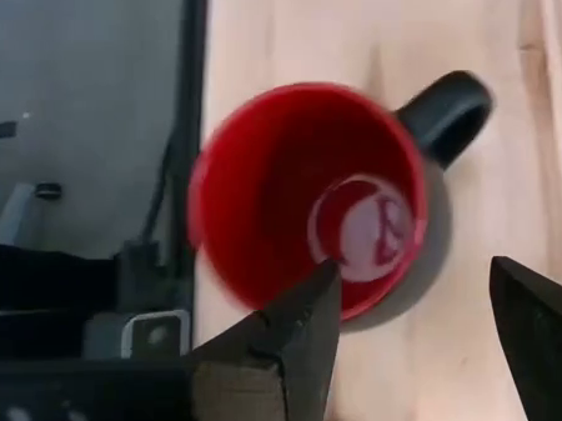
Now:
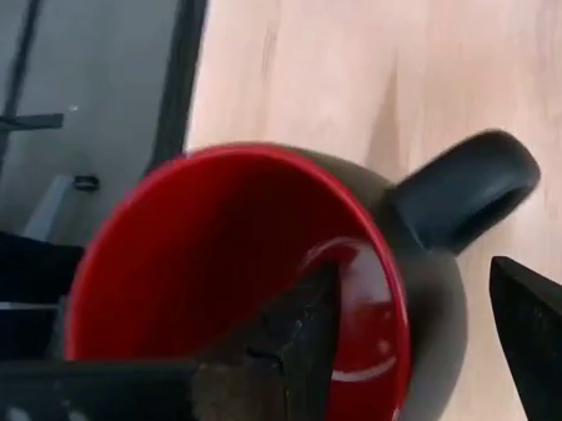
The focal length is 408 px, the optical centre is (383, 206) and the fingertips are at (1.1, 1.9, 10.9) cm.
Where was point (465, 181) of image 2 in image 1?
[449, 102]
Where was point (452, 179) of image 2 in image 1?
[441, 101]
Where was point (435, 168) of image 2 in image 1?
[425, 97]
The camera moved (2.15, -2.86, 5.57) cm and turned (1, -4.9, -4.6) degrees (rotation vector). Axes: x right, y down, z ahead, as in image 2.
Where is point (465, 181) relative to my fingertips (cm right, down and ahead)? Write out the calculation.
Match in image 1: (449, 102)
Lens distortion: small
With the camera's turn undone = (449, 102) rotated by (-1, 4.9, 4.6) degrees = (493, 115)
Disparity in y = 115 - 181 = -66 px
Pixels from centre = 115 - 206 = -91 px
Depth = (focal length * move down - pixels from centre * move ahead) / disparity = (408 * (-2.86) - (-91) * 5.57) / (-66) = (-1166.88 - (-506.87)) / (-66) = -660.01 / (-66) = 10.0 cm
Right of the camera = (x - centre x) * depth / focal length = (465 - 383) * 10.0 / 408 = 2.0 cm
Down from the camera = (y - centre y) * depth / focal length = (181 - 206) * 10.0 / 408 = -0.6 cm
From the fingertips = (right, down, depth) - fingertips = (2.0, -0.6, 10.0) - (1.1, 1.9, 10.9) = (0.9, -2.5, -0.9) cm
Between the fingers? no
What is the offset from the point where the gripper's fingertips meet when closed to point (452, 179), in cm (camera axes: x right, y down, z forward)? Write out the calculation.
Match in image 1: (441, 101)
Lens distortion: small
With the camera's turn undone = (441, 101) rotated by (-1, 4.9, 4.6) degrees = (485, 113)
Disparity in y = 113 - 179 = -66 px
Pixels from centre = 113 - 206 = -93 px
Depth = (focal length * move down - pixels from centre * move ahead) / disparity = (408 * (-2.86) - (-93) * 5.57) / (-66) = (-1166.88 - (-518.01)) / (-66) = -648.87 / (-66) = 9.8 cm
Right of the camera = (x - centre x) * depth / focal length = (452 - 383) * 9.8 / 408 = 1.7 cm
Down from the camera = (y - centre y) * depth / focal length = (179 - 206) * 9.8 / 408 = -0.6 cm
From the fingertips = (right, down, depth) - fingertips = (1.7, -0.6, 9.8) - (1.1, 1.9, 10.9) = (0.6, -2.5, -1.1) cm
Between the fingers? no
